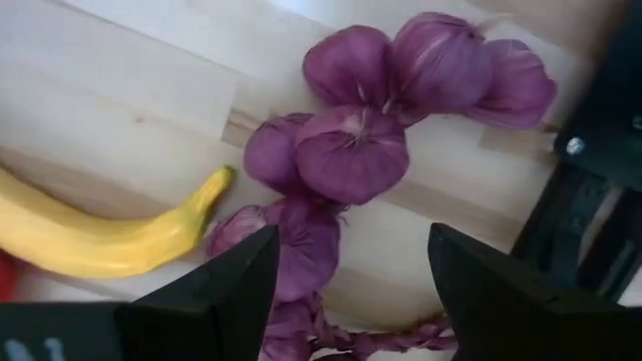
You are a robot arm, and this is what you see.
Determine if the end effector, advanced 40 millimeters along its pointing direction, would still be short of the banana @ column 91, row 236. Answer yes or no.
Yes

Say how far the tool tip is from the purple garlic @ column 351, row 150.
43 millimeters

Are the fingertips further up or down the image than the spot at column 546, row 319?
Up

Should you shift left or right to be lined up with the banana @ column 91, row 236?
Left

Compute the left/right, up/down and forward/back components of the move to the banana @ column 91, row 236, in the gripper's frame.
149 millimeters left; 42 millimeters down; 73 millimeters forward

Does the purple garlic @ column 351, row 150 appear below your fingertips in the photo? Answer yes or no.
No

